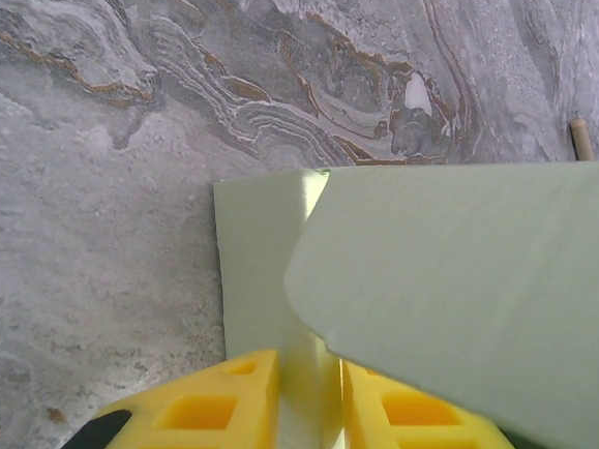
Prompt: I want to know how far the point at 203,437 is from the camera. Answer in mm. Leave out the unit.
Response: 58

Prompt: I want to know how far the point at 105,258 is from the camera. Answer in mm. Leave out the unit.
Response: 97

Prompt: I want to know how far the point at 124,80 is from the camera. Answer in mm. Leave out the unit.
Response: 99

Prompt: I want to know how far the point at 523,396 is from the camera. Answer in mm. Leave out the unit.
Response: 49

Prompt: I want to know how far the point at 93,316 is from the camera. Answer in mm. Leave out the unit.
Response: 95

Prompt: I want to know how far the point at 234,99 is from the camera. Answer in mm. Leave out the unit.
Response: 120

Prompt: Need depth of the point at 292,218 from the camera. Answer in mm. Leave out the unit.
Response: 90

